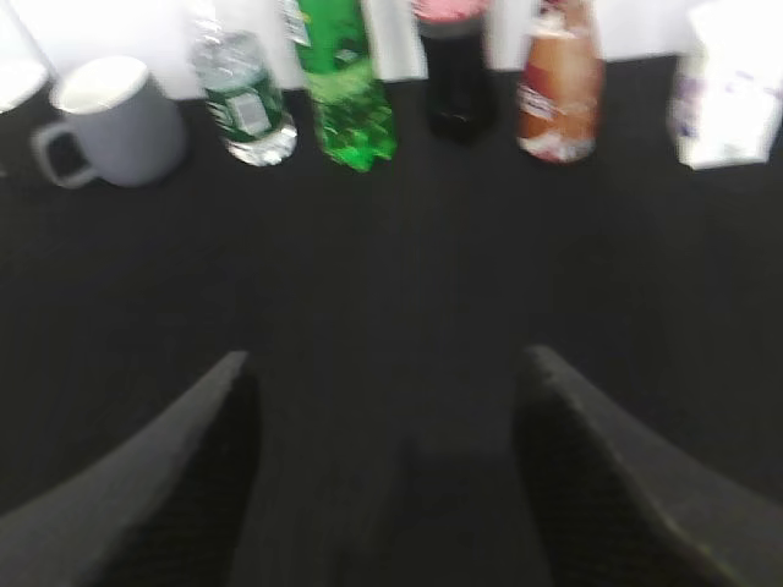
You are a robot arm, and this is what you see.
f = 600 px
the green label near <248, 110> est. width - 5.7 cm.
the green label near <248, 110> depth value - 48.8 cm.
